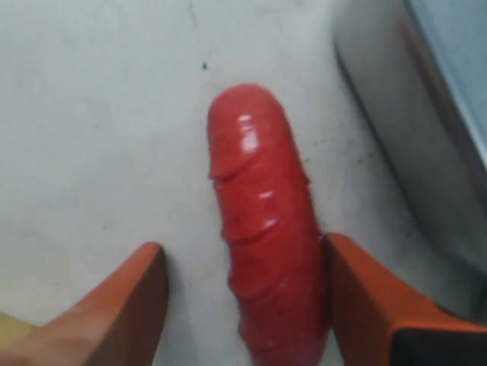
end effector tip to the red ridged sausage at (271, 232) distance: 1.0 in.
